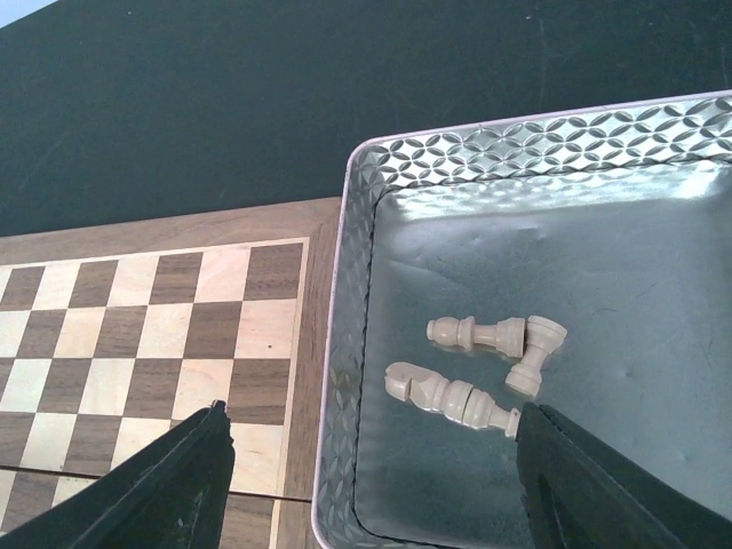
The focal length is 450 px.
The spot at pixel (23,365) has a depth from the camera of 0.26 meters.
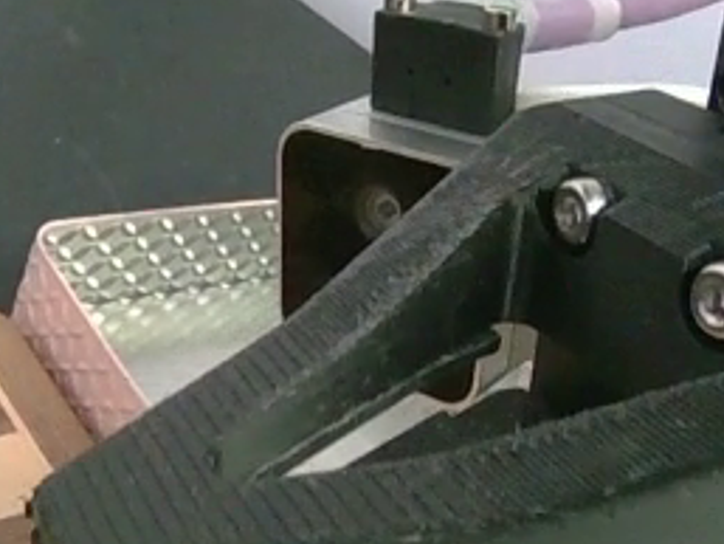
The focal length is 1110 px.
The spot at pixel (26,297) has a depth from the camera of 0.38 meters.
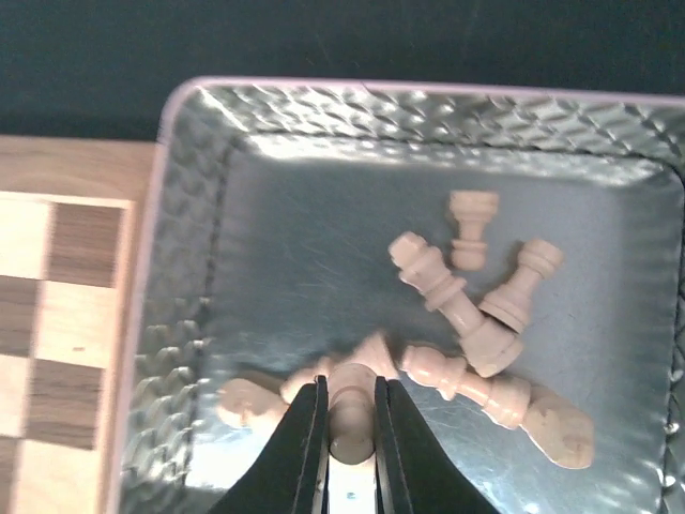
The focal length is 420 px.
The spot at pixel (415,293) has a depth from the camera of 0.16 meters.
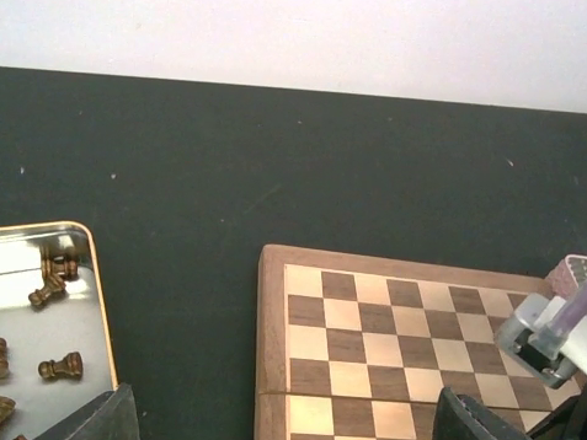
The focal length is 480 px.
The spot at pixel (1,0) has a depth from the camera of 0.55 meters.
